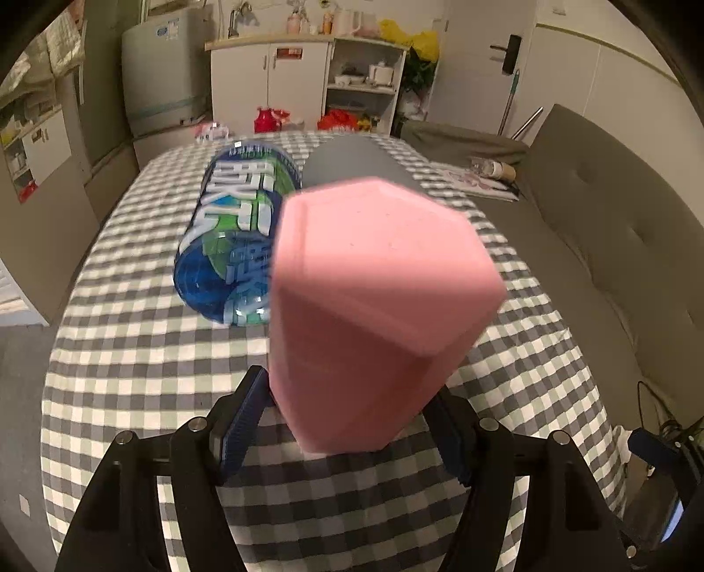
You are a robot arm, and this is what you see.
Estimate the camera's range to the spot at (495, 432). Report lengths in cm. The spot at (495, 432) sits about 6.8 cm away.
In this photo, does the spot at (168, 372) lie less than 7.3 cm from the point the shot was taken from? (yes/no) no
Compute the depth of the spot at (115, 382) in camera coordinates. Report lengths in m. 0.107 m from the camera.
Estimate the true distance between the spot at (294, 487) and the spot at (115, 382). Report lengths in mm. Just about 113 mm.
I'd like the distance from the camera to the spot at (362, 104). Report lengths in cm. 153.3 cm.
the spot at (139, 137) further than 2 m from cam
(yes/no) no
